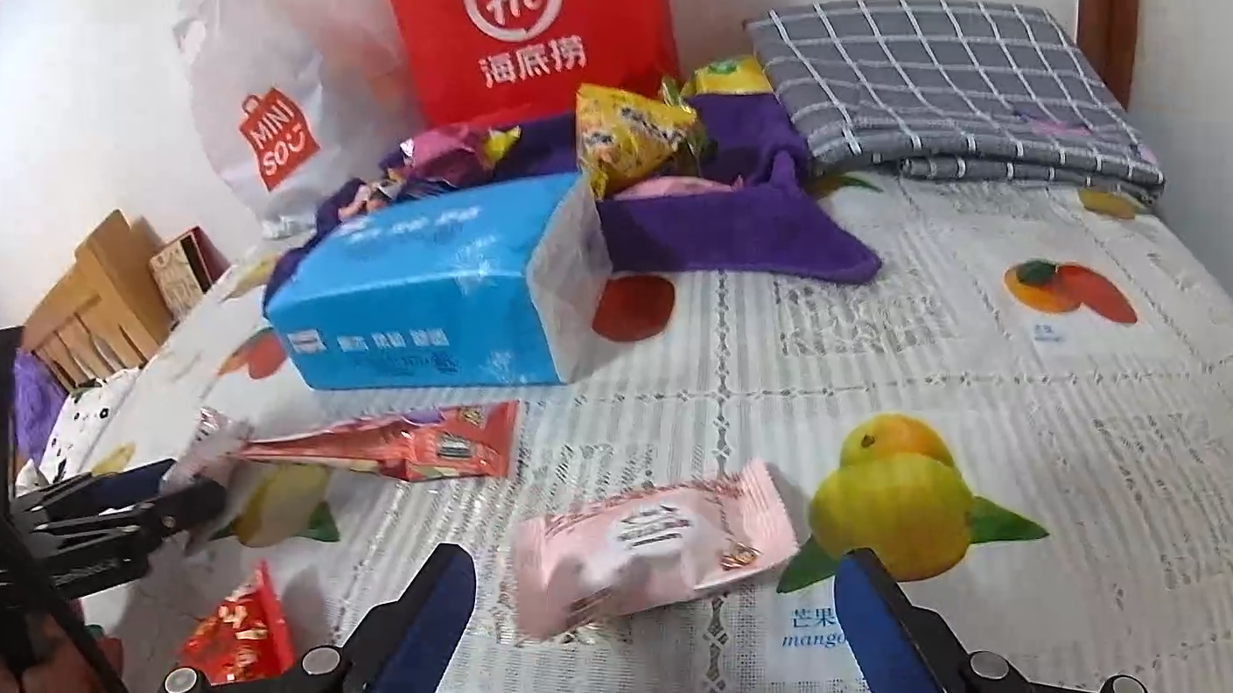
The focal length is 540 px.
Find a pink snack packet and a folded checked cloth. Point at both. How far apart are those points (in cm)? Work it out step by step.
Pink snack packet: at (653, 545), depth: about 14.3 cm
Folded checked cloth: at (952, 85), depth: about 33.6 cm
Difference in the image plane: about 38.9 cm
Depth difference = 33.6 - 14.3 = 19.3 cm
Distance = sqrt(difference in the image plane^2 + depth difference^2) = sqrt(38.9^2 + 19.3^2) = 43.4 cm
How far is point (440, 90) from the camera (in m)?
0.399
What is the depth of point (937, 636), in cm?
7.5
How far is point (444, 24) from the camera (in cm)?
34.8
